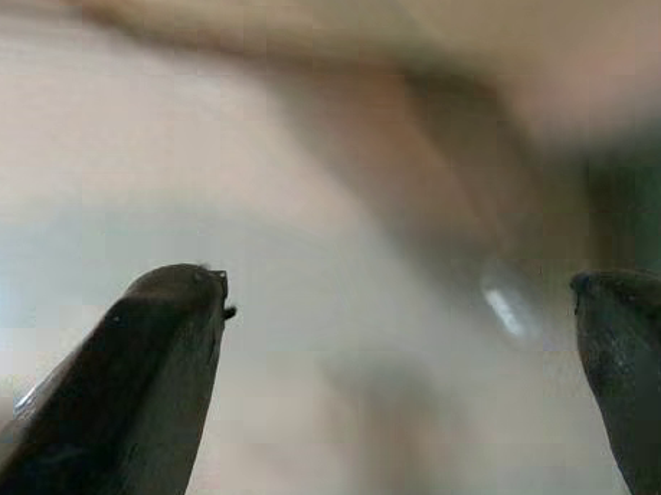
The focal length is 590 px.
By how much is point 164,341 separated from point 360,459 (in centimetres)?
77.7

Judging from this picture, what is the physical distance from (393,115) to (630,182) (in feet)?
1.45

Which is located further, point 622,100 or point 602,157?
point 602,157

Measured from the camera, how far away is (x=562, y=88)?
2.728 feet

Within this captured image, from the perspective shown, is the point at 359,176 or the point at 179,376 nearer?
the point at 179,376

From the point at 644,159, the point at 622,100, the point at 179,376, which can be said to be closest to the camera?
the point at 179,376

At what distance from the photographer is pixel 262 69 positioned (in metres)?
0.81

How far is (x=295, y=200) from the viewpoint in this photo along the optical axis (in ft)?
2.63

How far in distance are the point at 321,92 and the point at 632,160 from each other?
0.55m

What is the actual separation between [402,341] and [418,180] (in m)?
0.23

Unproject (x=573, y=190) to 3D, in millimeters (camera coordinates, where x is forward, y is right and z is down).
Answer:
(910, 390, -91)

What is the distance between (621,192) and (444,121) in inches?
13.66

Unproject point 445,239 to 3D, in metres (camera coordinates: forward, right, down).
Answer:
(0.840, 0.168, -0.012)

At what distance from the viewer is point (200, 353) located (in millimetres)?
86

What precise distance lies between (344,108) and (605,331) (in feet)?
2.52

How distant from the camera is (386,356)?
0.81m

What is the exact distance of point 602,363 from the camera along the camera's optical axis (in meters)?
0.09

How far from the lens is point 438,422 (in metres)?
0.83

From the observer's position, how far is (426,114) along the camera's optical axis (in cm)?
85.1

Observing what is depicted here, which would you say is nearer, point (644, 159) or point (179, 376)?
point (179, 376)

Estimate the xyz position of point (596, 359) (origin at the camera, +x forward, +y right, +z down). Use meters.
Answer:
(0.091, 0.043, 0.018)

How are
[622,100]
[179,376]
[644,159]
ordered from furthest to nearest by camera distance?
[644,159], [622,100], [179,376]

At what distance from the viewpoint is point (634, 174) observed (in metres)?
0.96
